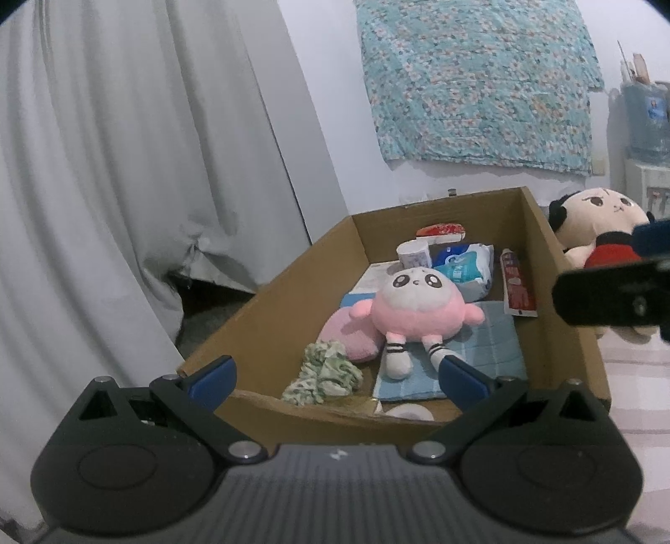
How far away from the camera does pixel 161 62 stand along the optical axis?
3.029ft

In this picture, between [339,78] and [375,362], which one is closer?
[375,362]

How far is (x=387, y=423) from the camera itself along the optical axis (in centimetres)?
12.9

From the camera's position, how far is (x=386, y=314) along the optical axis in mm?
308

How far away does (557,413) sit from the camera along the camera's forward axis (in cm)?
6.1

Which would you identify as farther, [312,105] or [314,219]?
[314,219]

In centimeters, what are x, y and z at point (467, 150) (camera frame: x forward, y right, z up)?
(145.7, 68.1, 68.4)

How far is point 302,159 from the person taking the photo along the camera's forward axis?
1.464 meters

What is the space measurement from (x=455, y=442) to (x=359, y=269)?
1.440ft

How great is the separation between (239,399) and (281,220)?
4.648 feet

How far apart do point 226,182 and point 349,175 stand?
0.594 meters

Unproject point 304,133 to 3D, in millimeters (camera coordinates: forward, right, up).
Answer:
(1395, -168, 711)

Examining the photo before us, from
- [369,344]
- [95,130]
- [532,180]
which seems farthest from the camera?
[532,180]

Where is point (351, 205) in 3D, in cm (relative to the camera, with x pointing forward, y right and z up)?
(151.4, 6.5, 36.5)

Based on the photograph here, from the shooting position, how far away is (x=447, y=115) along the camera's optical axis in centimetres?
140.5

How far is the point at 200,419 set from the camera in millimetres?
67

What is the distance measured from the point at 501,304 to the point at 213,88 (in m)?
1.438

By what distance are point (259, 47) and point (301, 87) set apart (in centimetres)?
36.8

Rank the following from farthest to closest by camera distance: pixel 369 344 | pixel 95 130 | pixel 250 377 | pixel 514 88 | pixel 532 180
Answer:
pixel 532 180
pixel 514 88
pixel 95 130
pixel 369 344
pixel 250 377

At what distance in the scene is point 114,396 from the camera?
0.229 ft

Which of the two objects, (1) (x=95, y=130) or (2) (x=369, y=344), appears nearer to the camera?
(2) (x=369, y=344)

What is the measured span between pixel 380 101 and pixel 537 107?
0.873 metres

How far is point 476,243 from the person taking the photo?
1.455 ft
